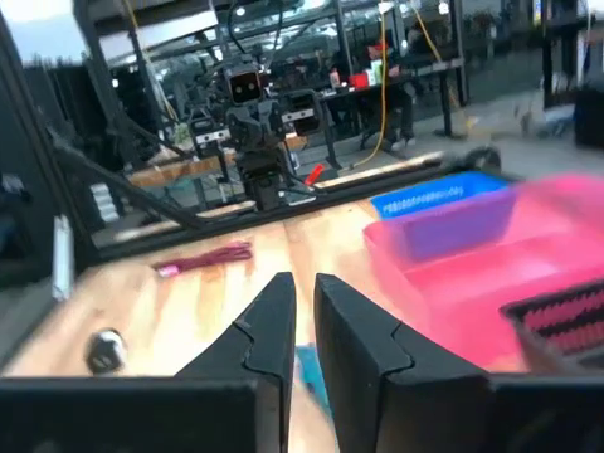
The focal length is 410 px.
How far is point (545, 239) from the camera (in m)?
0.466
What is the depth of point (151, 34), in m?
4.307
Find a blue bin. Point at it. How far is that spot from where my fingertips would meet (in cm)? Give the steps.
Where the fingertips would meet: at (312, 295), depth ≈ 10.9 cm
Blue bin: at (438, 193), depth ≈ 58.1 cm
Ahead = object depth - fingertip depth = 58.1 - 10.9 = 47.2 cm
Right of the fingertips ≈ 22.5 cm
Down from the fingertips ≈ -6.4 cm
Total distance = √(ahead² + right² + down²) = √(47.2² + 22.5² + (-6.4)²) = 52.7 cm
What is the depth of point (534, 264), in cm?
42.4
